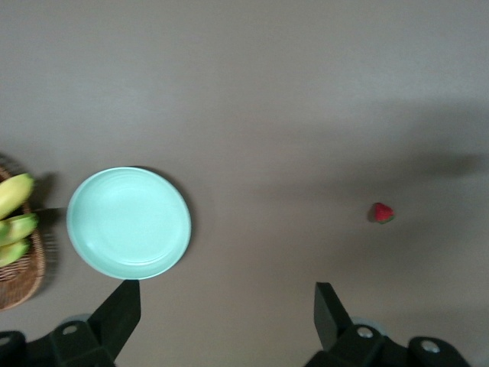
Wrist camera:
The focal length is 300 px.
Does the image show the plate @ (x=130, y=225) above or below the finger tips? In the image, the plate @ (x=130, y=225) is above the finger tips.
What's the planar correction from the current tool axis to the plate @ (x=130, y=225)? To line the gripper up with the plate @ (x=130, y=225) in its own frame, it should move 19.1 centimeters left and 3.4 centimeters down.
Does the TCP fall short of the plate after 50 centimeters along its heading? No
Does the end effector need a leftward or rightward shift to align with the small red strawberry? The small red strawberry lies to the gripper's right.
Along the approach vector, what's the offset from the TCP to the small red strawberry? Moving straight along its axis, the tool tip reaches the level of the small red strawberry after 34.6 centimeters.
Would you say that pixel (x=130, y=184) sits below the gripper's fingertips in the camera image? No.
